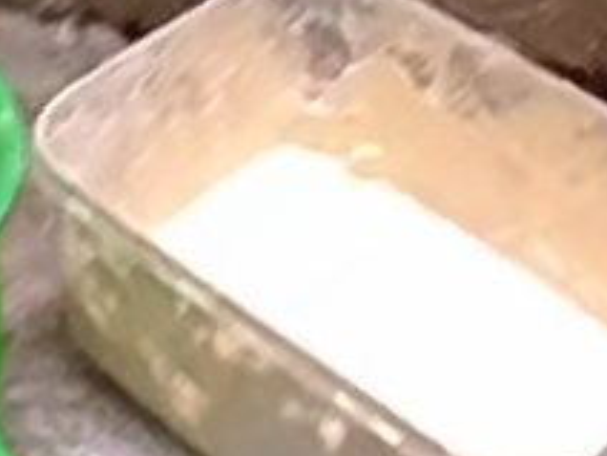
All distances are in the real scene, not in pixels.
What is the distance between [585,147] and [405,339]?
84 millimetres

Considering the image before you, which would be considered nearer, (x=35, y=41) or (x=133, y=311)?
(x=133, y=311)

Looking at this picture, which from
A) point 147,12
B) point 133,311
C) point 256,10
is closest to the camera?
point 133,311

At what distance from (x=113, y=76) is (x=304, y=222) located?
0.092m

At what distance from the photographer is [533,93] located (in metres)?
0.536

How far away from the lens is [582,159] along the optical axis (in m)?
0.541

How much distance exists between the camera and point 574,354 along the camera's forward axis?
21.88 inches

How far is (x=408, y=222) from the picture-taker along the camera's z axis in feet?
1.928

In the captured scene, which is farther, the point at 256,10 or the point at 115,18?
the point at 115,18

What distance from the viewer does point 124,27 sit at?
638 millimetres

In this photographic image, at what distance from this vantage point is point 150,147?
1.818ft

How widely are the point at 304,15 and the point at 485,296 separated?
105 mm

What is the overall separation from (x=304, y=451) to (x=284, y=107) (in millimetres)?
151

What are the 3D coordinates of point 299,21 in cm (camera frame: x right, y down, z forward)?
(-0.1, -6.6, 57.4)

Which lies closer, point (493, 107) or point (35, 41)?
point (493, 107)

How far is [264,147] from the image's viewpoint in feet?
1.948

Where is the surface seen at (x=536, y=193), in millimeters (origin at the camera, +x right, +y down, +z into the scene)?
(71, -11, 559)

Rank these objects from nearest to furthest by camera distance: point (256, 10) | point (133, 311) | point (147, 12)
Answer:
point (133, 311)
point (256, 10)
point (147, 12)

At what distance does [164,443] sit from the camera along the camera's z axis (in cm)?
53.6

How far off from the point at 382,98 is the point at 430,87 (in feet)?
0.073

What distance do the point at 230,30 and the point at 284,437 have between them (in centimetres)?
14.2

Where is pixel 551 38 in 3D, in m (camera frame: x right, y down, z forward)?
(0.075, -0.058, 0.557)

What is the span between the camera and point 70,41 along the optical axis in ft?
2.107
